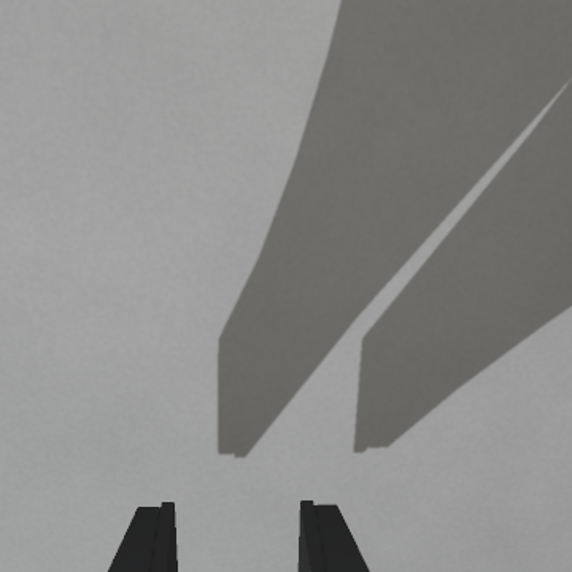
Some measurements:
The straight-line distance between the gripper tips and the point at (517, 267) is 5.2 centimeters.
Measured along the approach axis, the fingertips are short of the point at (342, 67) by 1.8 centimeters.
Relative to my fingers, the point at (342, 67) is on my right.
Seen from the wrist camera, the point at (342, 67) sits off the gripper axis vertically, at 5.7 centimeters up.
